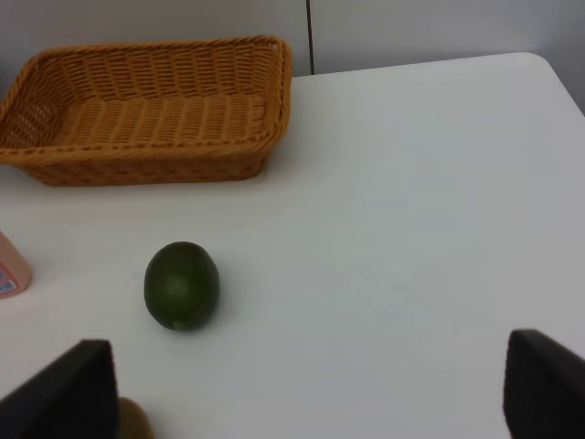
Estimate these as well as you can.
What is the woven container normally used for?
Holding or carrying things

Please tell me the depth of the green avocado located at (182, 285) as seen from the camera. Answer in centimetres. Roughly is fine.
41 centimetres

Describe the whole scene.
An empty brown wicker basket sits near the back left of a white table, with a dark green, rounded object in front of it. A pinkish object is partly visible at the left edge, and a brownish object is partly visible near the bottom. Dark, blurry gripper parts show in the lower corners, and the right side of the table is mostly clear.

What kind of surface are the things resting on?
They are resting on a plain white tabletop.

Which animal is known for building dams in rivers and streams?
The beaver

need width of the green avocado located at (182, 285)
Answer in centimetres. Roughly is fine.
6 centimetres

